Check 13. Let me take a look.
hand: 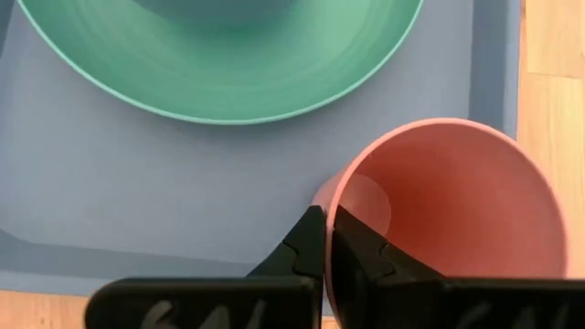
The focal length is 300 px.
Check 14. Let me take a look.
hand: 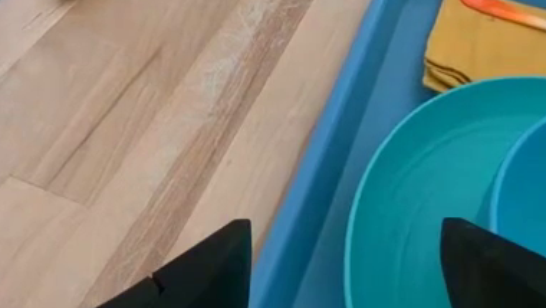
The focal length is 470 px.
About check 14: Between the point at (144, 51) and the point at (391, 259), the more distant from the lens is the point at (144, 51).
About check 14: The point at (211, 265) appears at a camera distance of 0.080 m.
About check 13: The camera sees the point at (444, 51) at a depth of 0.215 m.
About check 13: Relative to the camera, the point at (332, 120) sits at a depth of 0.201 m.
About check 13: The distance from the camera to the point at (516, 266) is 0.107 m.
